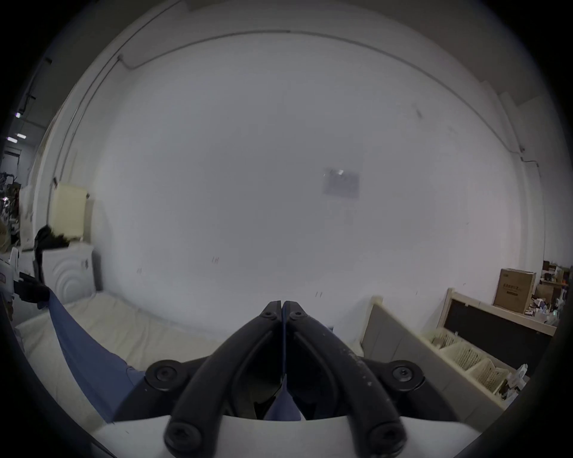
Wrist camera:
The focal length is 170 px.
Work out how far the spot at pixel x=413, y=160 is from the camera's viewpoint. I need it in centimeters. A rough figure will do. 95
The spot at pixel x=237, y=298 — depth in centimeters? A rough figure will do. 92
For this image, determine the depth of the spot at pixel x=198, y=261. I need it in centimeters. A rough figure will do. 92
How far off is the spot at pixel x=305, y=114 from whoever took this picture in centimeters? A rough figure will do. 94
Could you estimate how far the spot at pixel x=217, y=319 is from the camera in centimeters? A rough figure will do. 91
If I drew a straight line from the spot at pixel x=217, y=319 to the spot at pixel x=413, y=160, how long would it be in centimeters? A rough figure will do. 173
